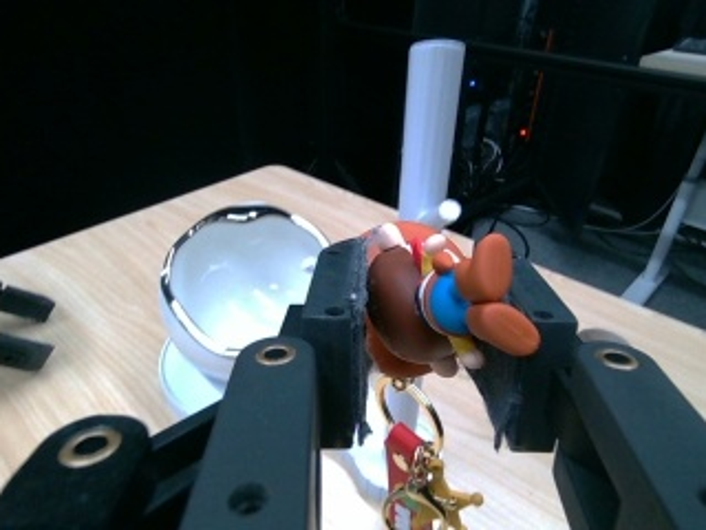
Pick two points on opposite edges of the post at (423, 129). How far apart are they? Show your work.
Real size ≈ 1.9 cm
Edge pixels: (404, 127), (452, 132)
Size in pixels = sqrt((452 - 404)^2 + (132 - 127)^2) = 48 px
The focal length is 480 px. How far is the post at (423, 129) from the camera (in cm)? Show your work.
Depth = focal length * real size / size in pixels = 480 * 1.9 / 48 = 19.0 cm
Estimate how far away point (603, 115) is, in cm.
152.6
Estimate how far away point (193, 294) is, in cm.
36.2
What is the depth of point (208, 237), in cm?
35.8
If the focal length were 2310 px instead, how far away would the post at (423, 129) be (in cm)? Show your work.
Depth = focal length * real size / size in pixels = 2310 * 1.9 / 48 = 91.4 cm
